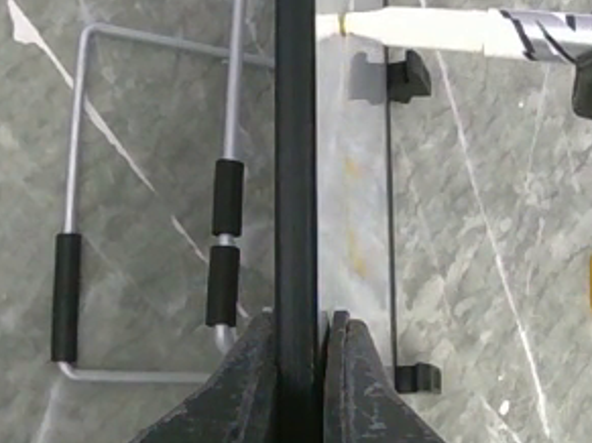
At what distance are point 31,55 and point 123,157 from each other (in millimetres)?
57

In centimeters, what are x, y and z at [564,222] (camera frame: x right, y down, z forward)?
(15.5, 0.1, 49.7)

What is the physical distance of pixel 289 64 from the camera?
12.8 cm

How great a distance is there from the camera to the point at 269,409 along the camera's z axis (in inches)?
4.05

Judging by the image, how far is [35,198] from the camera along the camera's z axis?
1.213 feet

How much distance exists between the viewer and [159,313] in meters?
0.383

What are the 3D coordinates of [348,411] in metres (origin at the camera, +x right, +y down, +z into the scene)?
(0.006, 0.022, 0.100)

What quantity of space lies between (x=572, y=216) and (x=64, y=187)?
0.938ft

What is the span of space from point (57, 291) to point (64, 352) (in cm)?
2.5

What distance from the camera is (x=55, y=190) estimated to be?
0.374 meters

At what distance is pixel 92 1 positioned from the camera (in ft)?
1.301

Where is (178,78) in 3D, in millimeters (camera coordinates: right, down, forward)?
(-53, -66, 408)

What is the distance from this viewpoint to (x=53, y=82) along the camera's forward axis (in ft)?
1.255

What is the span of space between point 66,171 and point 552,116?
282 millimetres

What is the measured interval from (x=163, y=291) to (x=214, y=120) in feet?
0.276

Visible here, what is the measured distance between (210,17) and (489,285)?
0.199 metres

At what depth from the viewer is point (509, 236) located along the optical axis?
0.476 meters

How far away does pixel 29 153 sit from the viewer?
372 mm
